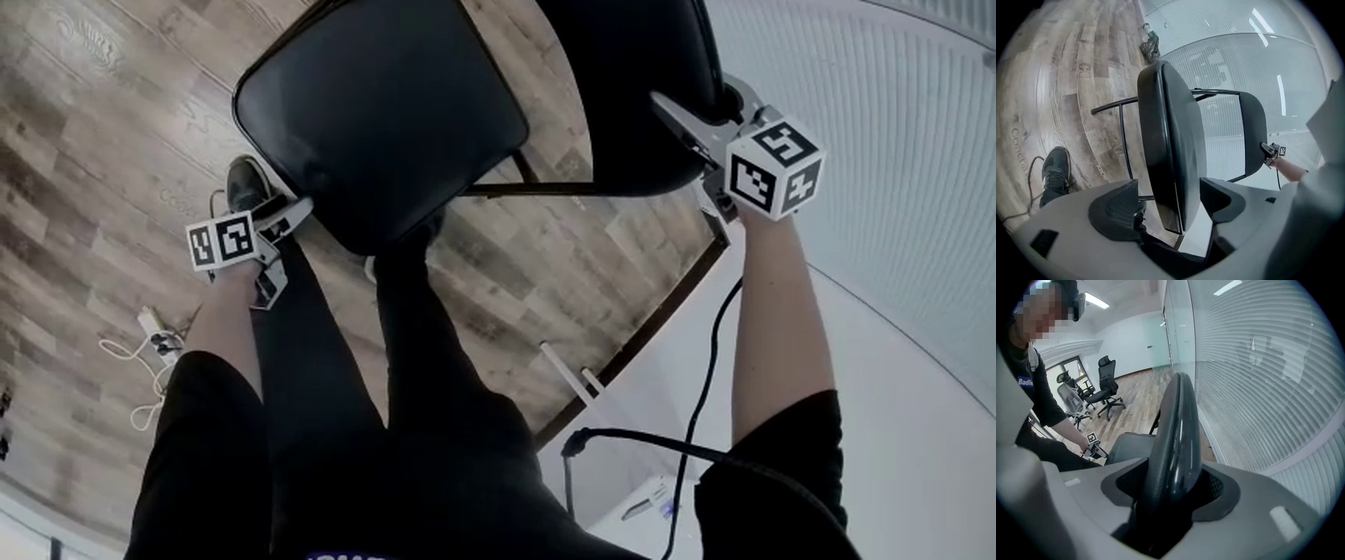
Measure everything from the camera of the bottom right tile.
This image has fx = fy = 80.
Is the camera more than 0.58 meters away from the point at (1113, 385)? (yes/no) Yes.
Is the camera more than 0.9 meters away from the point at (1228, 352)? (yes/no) No.
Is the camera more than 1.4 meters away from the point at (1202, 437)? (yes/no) No.
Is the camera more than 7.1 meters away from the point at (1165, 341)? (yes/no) No.
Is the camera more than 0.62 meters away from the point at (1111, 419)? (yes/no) Yes.
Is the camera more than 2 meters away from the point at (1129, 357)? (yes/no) Yes.
